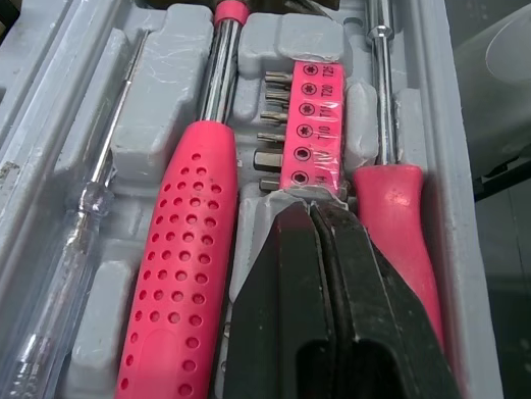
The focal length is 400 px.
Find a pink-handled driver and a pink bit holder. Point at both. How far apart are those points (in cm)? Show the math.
Pink-handled driver: pixel (392, 204), depth ≈ 10.3 cm
Pink bit holder: pixel (315, 125), depth ≈ 12.0 cm
Offset across the image ≈ 2.9 cm
Depth offset = 12.0 − 10.3 = 1.7 cm
Distance = √(offset across the image² + depth offset²) = √(2.9² + 1.7²) = 3.4 cm
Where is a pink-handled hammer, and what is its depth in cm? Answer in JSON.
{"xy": [203, 237], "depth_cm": 9.9}
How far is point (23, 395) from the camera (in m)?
0.087
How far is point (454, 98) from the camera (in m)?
0.121
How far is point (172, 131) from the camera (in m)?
0.117
